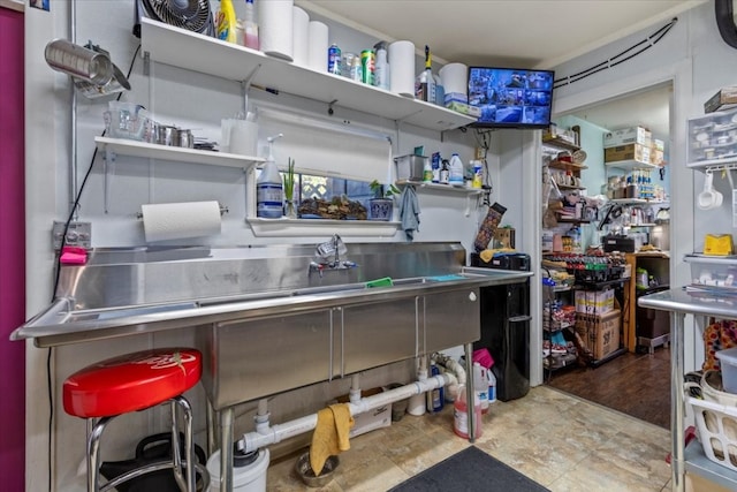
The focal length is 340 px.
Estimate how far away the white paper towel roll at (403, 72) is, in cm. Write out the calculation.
Edges: (402, 40), (401, 95)
Real span ≈ 33.8 cm
Span in pixels = sqrt((402 - 401)^2 + (95 - 40)^2) = 55 px
Depth = focal length * real span / span in pixels = 340 * 33.8 / 55 = 208.9 cm
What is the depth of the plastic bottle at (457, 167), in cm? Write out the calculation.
Edges: (456, 153), (456, 185)
Real span ≈ 23.8 cm
Span in pixels = 185 - 153 = 32 px
Depth = focal length * real span / span in pixels = 340 * 23.8 / 32 = 252.9 cm
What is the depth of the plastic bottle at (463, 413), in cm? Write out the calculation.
Edges: (464, 388), (464, 438)
Real span ≈ 31.4 cm
Span in pixels = 438 - 388 = 50 px
Depth = focal length * real span / span in pixels = 340 * 31.4 / 50 = 213.5 cm
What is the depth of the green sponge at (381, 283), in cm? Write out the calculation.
Edges: (365, 284), (393, 281)
Real span ≈ 15.6 cm
Span in pixels = sqrt((393 - 365)^2 + (284 - 281)^2) = 28 px
Depth = focal length * real span / span in pixels = 340 * 15.6 / 28 = 189.4 cm
